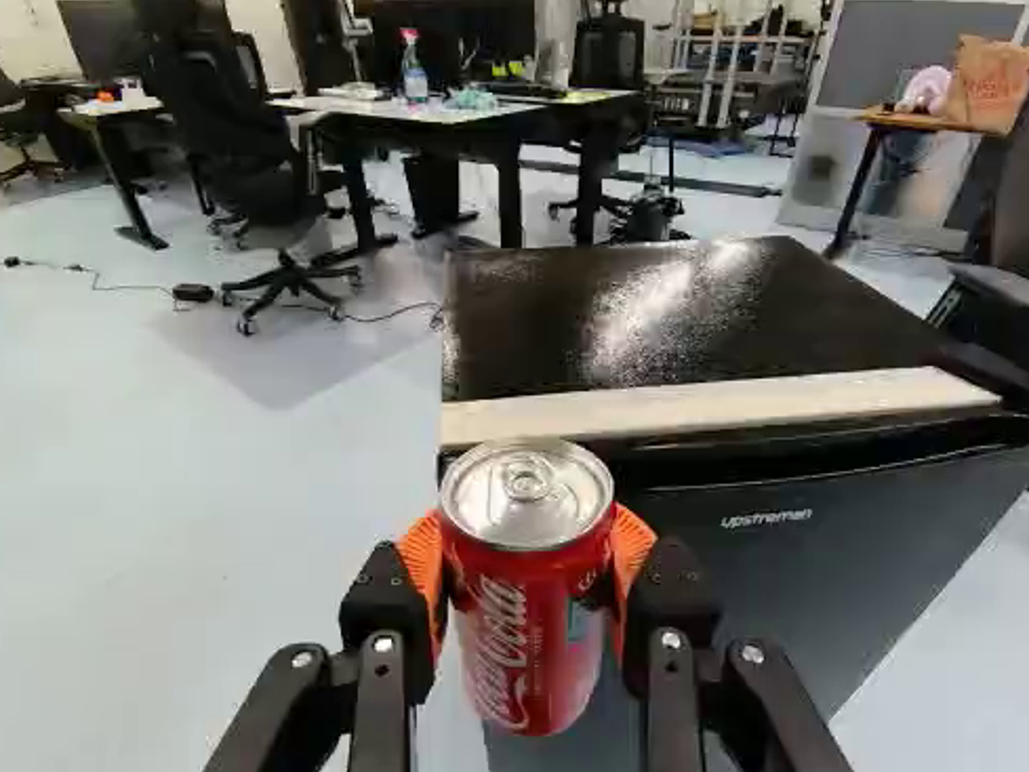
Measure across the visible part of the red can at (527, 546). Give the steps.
Physical size ≈ 10.9 cm
Edge pixels: (527, 442), (527, 733)
Size in the image = 733 − 442 = 291 px
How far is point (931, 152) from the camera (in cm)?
267.8
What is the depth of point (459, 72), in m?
2.000
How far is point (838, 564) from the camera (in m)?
0.434
